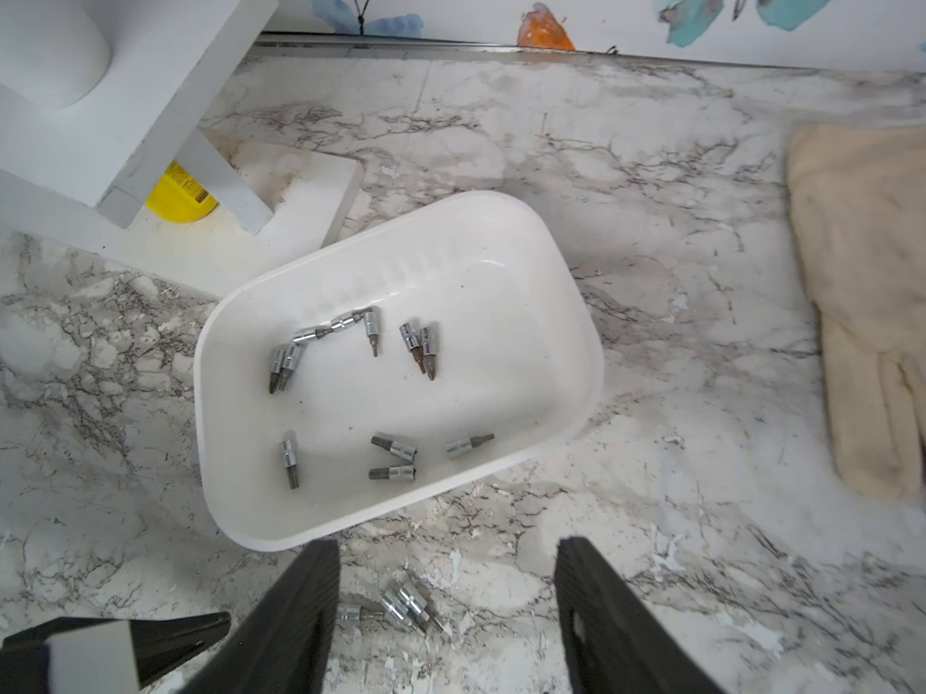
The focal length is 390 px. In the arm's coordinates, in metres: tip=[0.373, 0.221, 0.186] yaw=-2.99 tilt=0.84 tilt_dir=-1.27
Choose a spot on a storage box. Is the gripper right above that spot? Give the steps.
Storage box: at (505, 278)
Going straight down, the gripper lands at: (483, 526)
Gap right in the picture ≈ 0.022 m
Gap up in the picture ≈ 0.167 m
Picture right, in the arm's axes = (cos(yaw), sin(yaw)) = (cos(-2.99), sin(-2.99)) = (-0.989, -0.151)
Picture up, in the arm's axes = (-sin(yaw), cos(yaw)) = (0.151, -0.989)
Move = gap right × picture right + gap up × picture up = 0.022 × (-0.989, -0.151) + 0.167 × (0.151, -0.989) = (0.003, -0.168) m
New position = tip + move = (0.373, 0.221) + (0.003, -0.168) = (0.376, 0.053) m
Distance to move = √(0.003² + (-0.168)²) = 0.168 m
Lined up (within 0.02 m)? 0.168 ≥ 0.02, so no
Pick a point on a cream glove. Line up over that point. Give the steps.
Cream glove: at (894, 297)
Going straight down, the gripper lands at: (483, 526)
Gap right in the picture ≈ 0.262 m
Gap up in the picture ≈ 0.129 m
Picture right, in the arm's axes = (cos(yaw), sin(yaw)) = (cos(-2.99), sin(-2.99)) = (-0.989, -0.151)
Picture up, in the arm's axes = (-sin(yaw), cos(yaw)) = (0.151, -0.989)
Move = gap right × picture right + gap up × picture up = 0.262 × (-0.989, -0.151) + 0.129 × (0.151, -0.989) = (-0.240, -0.167) m
New position = tip + move = (0.373, 0.221) + (-0.240, -0.167) = (0.133, 0.054) m
Distance to move = √((-0.240)² + (-0.167)²) = 0.292 m
Lined up before the move (within 0.02 m)? 0.292 ≥ 0.02, so no
